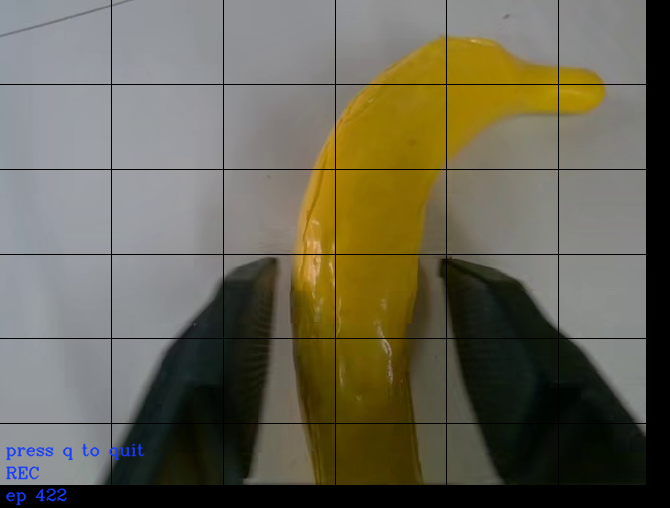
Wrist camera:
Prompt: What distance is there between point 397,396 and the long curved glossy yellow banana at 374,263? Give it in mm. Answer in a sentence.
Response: Measured point to point, point 397,396 and the long curved glossy yellow banana at 374,263 are 26 millimetres apart.

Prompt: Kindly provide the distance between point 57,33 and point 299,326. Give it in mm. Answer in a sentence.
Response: The real-world distance between point 57,33 and point 299,326 is approximately 141 millimetres.

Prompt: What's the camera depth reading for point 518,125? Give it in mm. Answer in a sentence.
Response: The camera is separated from point 518,125 by 118 millimetres.

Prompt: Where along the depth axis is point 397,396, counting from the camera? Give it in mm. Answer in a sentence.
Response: Point 397,396 lies at roughly 77 millimetres from the camera.

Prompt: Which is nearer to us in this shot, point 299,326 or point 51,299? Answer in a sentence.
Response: Checking point 299,326 against point 51,299, the one with less depth is point 299,326.

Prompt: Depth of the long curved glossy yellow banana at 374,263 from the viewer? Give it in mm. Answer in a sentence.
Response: In camera coordinates, the long curved glossy yellow banana at 374,263 has a depth of 79 millimetres.

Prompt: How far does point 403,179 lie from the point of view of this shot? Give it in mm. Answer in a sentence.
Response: Point 403,179 appears at a camera distance of 87 millimetres.

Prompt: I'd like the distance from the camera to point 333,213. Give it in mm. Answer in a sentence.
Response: Looking through the camera, point 333,213 is about 80 millimetres away.

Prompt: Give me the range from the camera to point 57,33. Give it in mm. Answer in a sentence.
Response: The picture puts point 57,33 at a depth of 140 millimetres.

